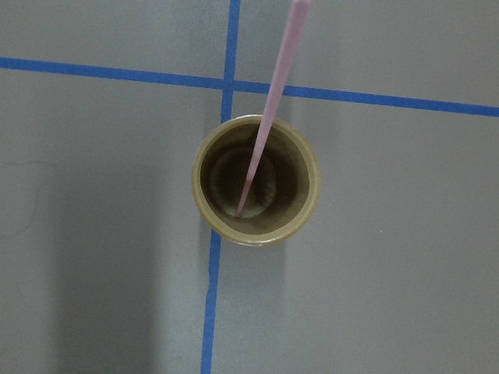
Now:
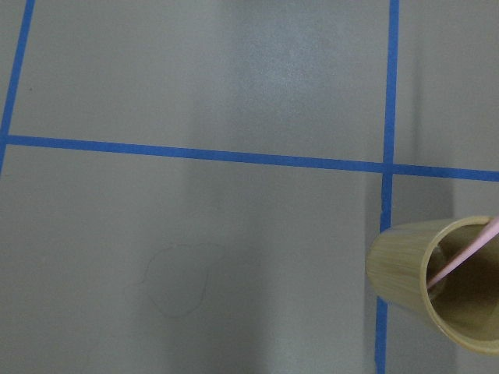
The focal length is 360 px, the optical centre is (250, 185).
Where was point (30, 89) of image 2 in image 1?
out of view
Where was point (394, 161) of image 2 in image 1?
[235, 77]
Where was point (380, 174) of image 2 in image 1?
[220, 91]
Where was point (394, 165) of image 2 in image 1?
[234, 81]
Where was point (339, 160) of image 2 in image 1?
[179, 75]
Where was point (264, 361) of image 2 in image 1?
[100, 276]
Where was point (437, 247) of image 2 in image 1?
[269, 162]
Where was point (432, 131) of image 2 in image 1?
[274, 47]
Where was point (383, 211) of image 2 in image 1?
hidden
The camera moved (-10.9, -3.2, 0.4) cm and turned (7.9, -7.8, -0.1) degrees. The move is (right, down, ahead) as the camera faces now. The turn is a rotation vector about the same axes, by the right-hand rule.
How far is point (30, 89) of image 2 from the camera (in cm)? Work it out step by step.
Match in image 1: out of view, so can't triangulate
Depth ≈ 38.8 cm
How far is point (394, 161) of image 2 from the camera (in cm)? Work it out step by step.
Match in image 1: (235, 77)
Lens distortion: small
Corrected for the turn = (235, 77) rotated by (-7.9, 7.8, 0.1) degrees = (284, 129)
Disparity in x = 284 - 394 = -110 px
Pixels from centre = 284 - 250 = 34 px
Depth = (focal length · move right - pixels from centre · move ahead) / disparity = (360 · (-10.9) - 34 · 0.4) / (-110) = (-3924 - 13.6) / (-110) = -3937.6 / (-110) = 35.8 cm
